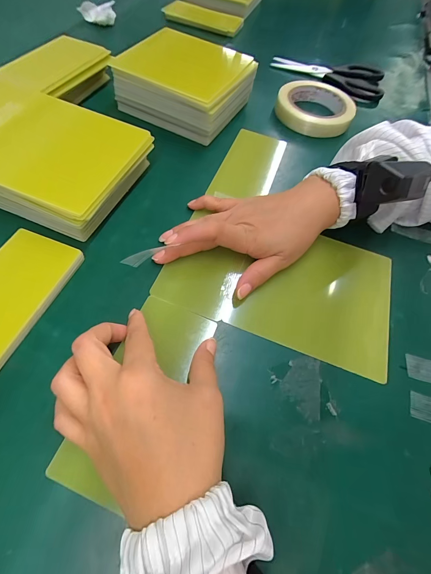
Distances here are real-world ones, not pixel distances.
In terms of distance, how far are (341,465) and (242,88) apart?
42.5 cm

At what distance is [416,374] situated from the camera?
0.813 feet

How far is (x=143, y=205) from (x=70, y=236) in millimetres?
81

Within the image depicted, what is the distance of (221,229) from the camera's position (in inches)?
9.78

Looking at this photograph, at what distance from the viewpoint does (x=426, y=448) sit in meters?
0.221

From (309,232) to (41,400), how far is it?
0.259 meters

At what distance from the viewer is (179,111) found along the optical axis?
1.103ft

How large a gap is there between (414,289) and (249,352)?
17.9 centimetres

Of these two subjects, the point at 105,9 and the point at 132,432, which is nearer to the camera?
the point at 132,432

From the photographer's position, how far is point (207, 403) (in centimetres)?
17.6

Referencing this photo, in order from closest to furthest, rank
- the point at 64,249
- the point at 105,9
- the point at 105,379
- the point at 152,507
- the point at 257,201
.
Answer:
the point at 152,507, the point at 105,379, the point at 64,249, the point at 257,201, the point at 105,9

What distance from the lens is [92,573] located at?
16.8 cm

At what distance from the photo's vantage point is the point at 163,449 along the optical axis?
0.153m

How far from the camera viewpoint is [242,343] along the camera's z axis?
245 mm

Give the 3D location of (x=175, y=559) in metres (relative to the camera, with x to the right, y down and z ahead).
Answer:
(-0.018, 0.118, 0.129)

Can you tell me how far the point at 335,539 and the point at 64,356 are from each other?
22.4 centimetres

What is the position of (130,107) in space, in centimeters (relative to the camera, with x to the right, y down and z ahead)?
(-11.3, -23.9, 36.5)

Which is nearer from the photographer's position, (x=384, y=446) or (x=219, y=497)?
(x=219, y=497)

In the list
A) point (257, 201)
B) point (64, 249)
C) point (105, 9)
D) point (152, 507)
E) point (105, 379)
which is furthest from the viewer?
point (105, 9)

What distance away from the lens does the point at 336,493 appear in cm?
20.4

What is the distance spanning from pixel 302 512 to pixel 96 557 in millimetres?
130

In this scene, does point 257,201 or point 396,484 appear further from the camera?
point 257,201

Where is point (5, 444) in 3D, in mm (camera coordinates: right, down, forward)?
(-141, 105, 189)
